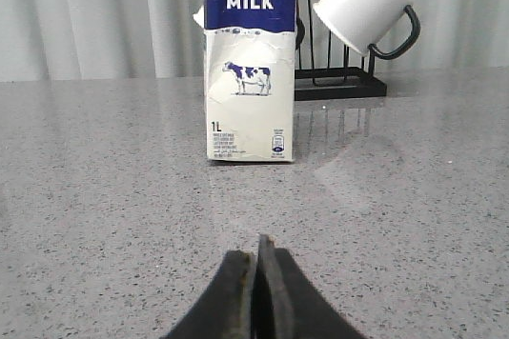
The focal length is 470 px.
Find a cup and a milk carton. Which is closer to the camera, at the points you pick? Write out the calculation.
Cup: pixel (366, 0), depth: about 53.3 cm
Milk carton: pixel (250, 0), depth: about 35.5 cm
Depths: 35.5 < 53.3
Closer: milk carton
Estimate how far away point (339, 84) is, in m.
0.676
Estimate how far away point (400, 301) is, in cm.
23.7
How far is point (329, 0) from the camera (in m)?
0.557
